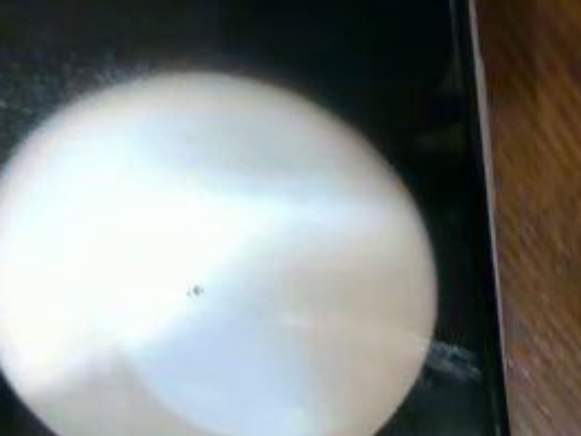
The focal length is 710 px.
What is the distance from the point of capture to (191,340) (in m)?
0.092

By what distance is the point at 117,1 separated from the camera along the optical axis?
81 mm

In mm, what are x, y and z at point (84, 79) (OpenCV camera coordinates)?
(-24, -16, 84)

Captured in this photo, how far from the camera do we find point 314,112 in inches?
3.26

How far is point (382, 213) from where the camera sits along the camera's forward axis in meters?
0.086

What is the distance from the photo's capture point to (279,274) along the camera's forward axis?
88 millimetres

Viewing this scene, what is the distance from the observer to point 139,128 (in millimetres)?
85

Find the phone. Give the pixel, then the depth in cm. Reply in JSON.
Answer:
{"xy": [196, 281], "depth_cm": 8.9}

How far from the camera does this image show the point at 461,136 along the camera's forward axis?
0.083 meters

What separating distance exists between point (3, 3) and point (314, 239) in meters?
0.045

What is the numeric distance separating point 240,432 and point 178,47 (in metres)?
0.051

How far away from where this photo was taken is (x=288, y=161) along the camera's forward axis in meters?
0.084

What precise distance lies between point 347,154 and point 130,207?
2.7 cm

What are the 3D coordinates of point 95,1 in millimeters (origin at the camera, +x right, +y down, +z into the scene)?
(-22, -24, 81)

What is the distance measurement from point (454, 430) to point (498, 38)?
0.052 m
